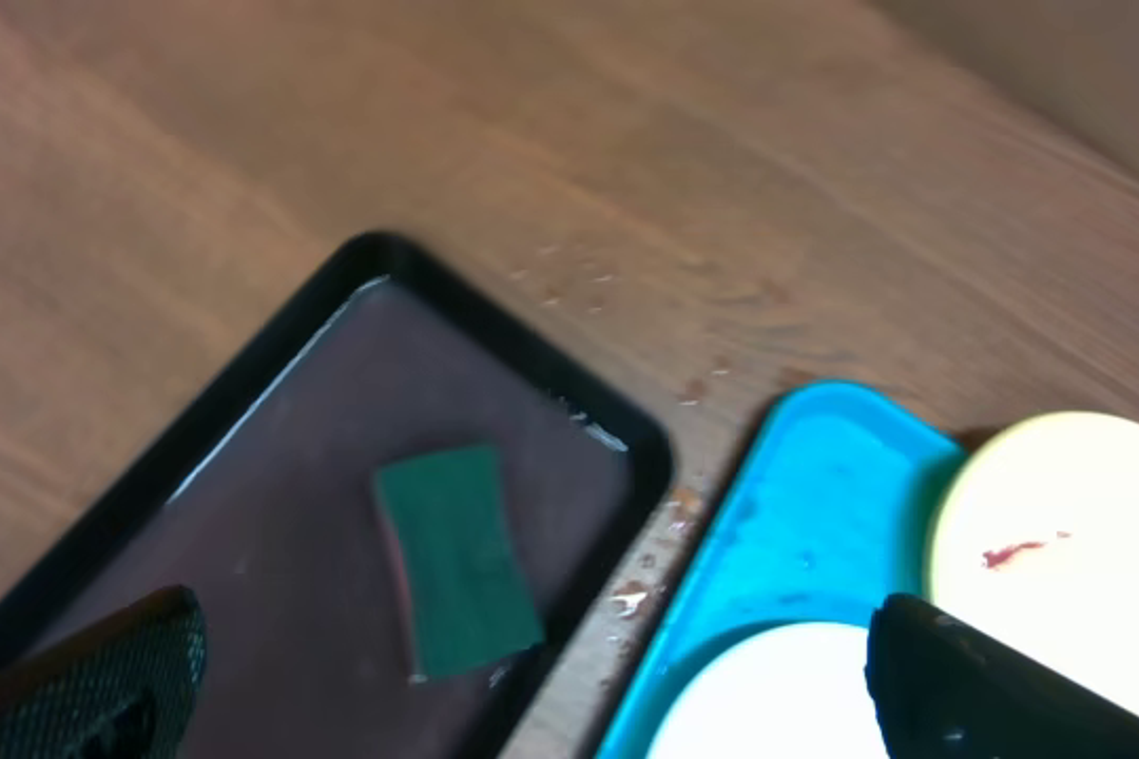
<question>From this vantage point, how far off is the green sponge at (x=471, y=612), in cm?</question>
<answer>It's 28.7 cm away.</answer>
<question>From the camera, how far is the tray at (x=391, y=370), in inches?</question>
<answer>Estimated at 13.4 in.</answer>
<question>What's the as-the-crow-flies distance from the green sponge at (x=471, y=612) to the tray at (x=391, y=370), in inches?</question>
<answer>Roughly 4.9 in.</answer>
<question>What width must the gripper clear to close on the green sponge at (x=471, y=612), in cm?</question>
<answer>I'd say 4.8 cm.</answer>
